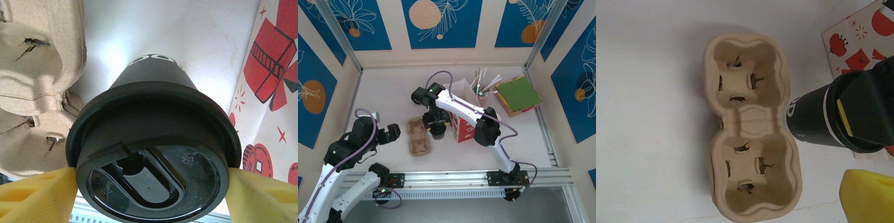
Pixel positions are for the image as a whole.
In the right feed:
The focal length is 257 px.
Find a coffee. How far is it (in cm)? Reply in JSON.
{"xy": [814, 118], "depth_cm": 30.1}
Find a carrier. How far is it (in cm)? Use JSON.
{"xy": [749, 128], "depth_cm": 28.6}
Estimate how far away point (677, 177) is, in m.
0.30
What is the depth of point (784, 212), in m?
0.28
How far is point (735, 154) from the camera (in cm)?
31.7
